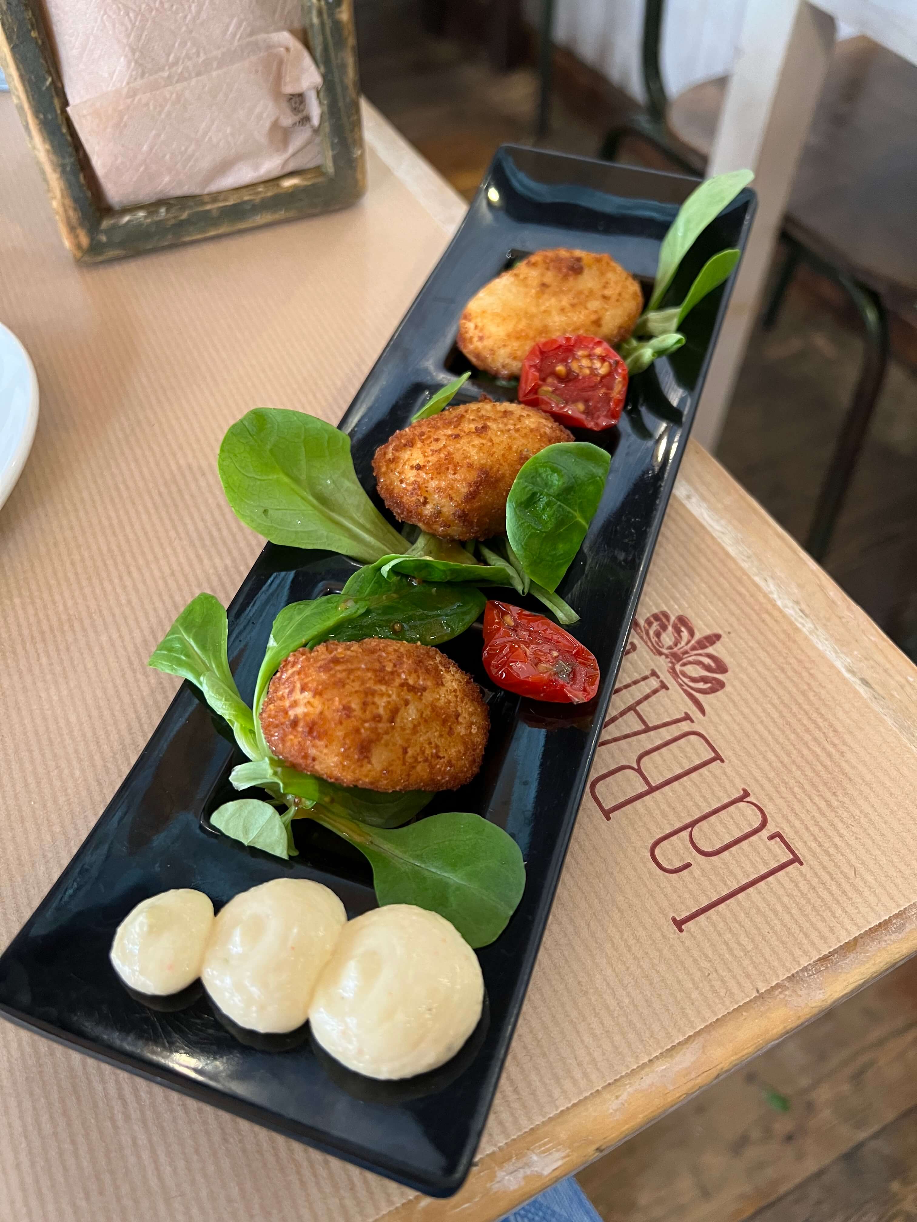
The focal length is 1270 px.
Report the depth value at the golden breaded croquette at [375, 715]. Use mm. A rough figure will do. 294
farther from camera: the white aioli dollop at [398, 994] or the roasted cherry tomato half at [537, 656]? roasted cherry tomato half
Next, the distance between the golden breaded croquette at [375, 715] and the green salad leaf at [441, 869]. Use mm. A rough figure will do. 38
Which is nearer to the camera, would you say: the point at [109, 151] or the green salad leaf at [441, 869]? green salad leaf at [441, 869]
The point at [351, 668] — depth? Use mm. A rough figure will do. 299
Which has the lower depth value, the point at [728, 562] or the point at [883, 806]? point at [883, 806]
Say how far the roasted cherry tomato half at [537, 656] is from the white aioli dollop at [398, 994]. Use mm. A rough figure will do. 95
